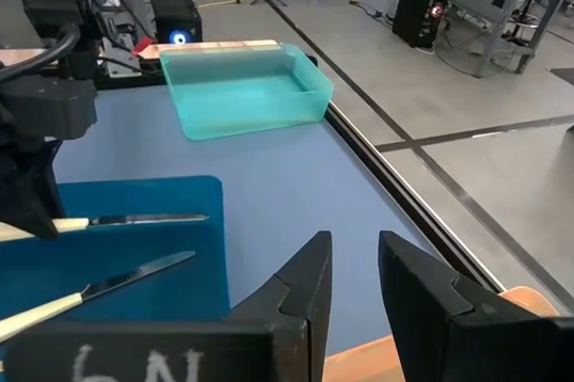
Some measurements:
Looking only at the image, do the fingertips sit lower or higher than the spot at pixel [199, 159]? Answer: lower
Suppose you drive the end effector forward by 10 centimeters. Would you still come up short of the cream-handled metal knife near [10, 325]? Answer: yep
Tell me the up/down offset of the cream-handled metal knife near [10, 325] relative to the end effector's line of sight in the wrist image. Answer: 15.9 centimeters down
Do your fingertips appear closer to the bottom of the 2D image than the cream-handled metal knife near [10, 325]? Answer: nope
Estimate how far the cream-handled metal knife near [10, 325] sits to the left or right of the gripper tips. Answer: 28.5 centimeters left
